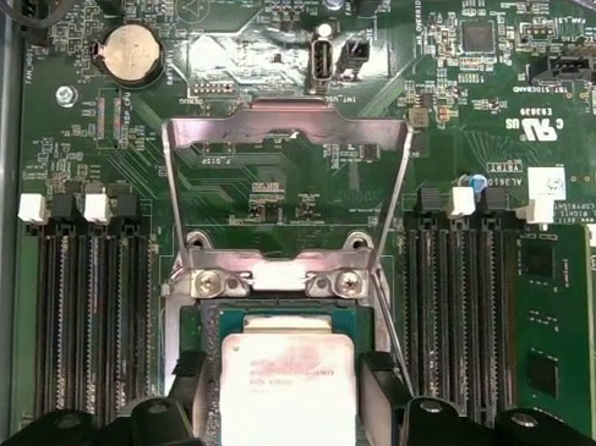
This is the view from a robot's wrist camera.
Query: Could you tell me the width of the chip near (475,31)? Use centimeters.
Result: 1
